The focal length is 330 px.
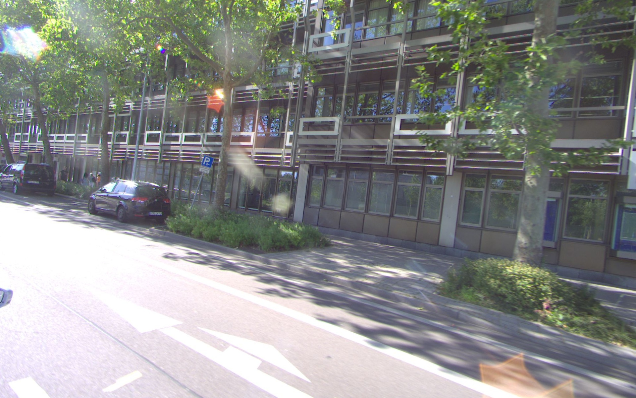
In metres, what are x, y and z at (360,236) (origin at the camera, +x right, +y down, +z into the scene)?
(1.96, 1.29, 15.45)

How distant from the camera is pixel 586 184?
12427 mm

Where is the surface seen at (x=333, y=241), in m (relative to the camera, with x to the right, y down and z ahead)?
(0.55, 1.29, 12.97)

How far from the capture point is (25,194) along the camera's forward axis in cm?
1957

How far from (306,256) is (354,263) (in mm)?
1382

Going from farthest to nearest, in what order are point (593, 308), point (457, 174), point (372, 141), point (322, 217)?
point (322, 217)
point (372, 141)
point (457, 174)
point (593, 308)

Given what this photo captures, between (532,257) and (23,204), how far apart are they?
1883cm

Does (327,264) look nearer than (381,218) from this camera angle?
Yes

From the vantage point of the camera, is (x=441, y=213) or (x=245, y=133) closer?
(x=441, y=213)

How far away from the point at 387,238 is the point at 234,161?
1343 centimetres

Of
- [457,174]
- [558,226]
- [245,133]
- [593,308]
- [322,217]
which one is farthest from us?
[245,133]

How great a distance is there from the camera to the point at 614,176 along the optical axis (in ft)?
35.6

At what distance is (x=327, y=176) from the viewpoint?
1891cm

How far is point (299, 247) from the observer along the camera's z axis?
10.8 meters

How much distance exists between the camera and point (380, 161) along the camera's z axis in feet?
49.6

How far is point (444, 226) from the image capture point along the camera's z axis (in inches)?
533

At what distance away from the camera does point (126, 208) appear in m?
12.3

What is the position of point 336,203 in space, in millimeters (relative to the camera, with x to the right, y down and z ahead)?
(849, -225, 16440)

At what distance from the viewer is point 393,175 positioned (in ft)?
57.3

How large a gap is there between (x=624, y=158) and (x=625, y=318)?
568cm

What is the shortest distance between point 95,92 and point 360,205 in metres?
22.1

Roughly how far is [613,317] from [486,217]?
6.71 m

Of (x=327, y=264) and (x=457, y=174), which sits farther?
(x=457, y=174)
